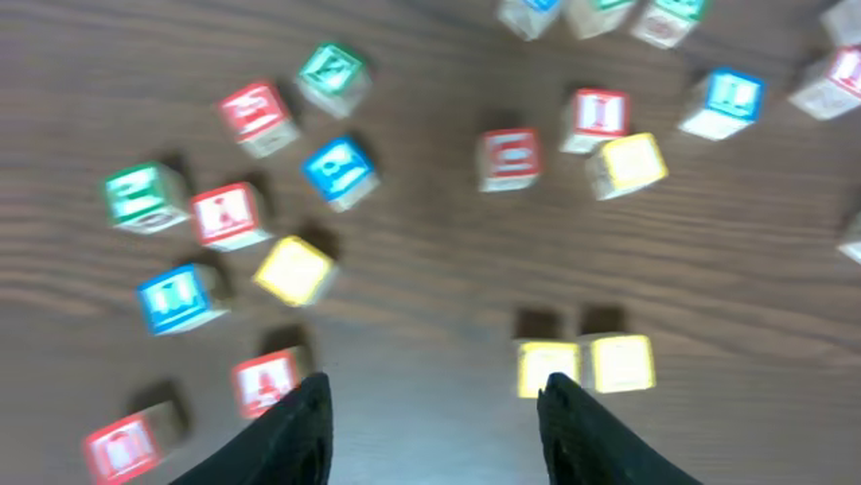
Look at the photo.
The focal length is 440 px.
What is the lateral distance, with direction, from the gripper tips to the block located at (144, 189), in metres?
left: 0.168 metres
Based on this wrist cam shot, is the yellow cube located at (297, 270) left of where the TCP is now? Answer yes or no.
yes
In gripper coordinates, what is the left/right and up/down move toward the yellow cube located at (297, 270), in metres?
left: 0.077 metres, then down: 0.051 metres
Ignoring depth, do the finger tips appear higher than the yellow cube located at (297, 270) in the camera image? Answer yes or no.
no
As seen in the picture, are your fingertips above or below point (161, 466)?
above
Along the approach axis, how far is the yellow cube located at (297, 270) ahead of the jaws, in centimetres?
14.6 centimetres
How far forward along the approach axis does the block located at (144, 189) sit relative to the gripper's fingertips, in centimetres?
16.9 centimetres
